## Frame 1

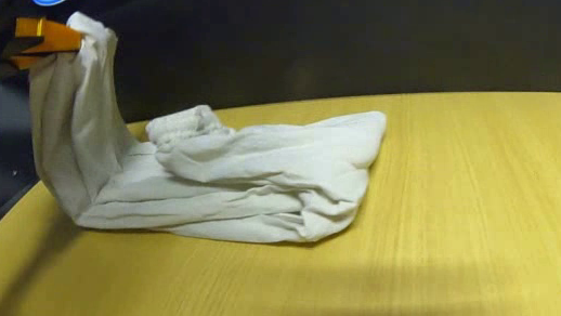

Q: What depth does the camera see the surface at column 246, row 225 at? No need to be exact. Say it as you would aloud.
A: thirty centimetres
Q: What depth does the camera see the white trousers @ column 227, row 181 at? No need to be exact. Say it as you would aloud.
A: thirty-two centimetres
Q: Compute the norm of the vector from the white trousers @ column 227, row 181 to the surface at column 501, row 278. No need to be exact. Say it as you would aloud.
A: twenty-five centimetres
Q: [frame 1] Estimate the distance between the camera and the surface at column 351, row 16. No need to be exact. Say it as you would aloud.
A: forty-four centimetres
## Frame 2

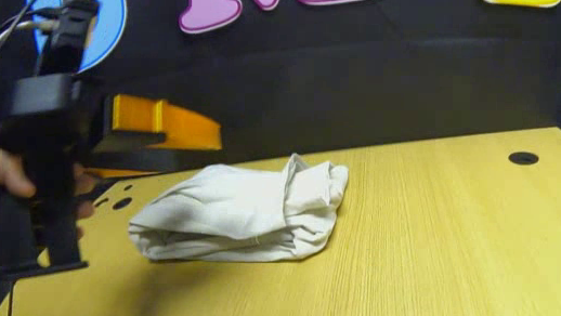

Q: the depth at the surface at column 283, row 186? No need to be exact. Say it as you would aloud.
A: forty-eight centimetres
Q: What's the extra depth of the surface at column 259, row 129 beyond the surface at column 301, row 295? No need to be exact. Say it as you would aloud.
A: thirty-four centimetres
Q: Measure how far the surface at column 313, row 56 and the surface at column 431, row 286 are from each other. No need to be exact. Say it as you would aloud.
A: forty-seven centimetres
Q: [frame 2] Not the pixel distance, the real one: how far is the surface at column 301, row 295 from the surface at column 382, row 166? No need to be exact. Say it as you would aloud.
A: thirty-three centimetres
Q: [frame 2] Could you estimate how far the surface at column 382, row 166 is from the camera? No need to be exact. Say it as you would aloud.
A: sixty centimetres
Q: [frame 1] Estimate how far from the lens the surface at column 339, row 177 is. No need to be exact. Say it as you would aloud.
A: twenty-nine centimetres
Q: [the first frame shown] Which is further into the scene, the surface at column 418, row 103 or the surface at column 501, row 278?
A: the surface at column 418, row 103
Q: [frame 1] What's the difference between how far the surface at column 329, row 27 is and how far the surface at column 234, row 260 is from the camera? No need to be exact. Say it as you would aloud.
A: eighteen centimetres
